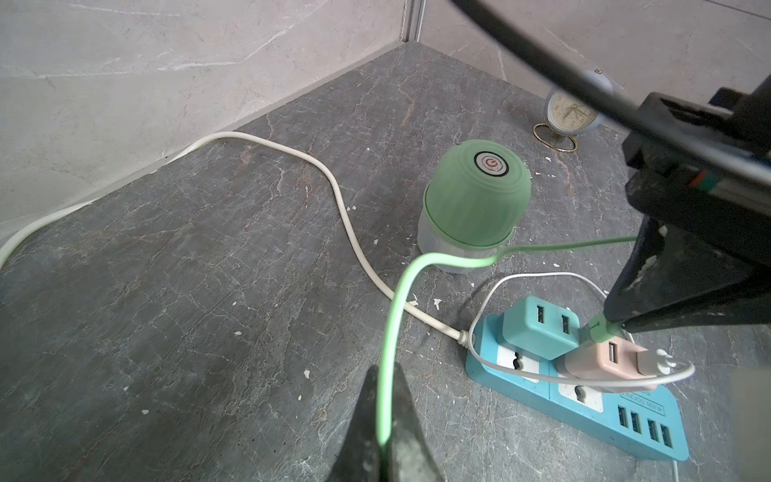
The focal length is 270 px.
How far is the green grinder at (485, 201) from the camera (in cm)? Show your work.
Physical size ≈ 8.4 cm
Endpoints: (425, 191), (525, 209)
Apparent size = √((525 - 425)² + (209 - 191)²) = 102 px
Depth = focal length · physical size / apparent size = 270 · 8.4 / 102 = 22.2 cm
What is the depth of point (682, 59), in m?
0.450
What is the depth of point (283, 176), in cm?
34.1
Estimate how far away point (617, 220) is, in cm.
36.6
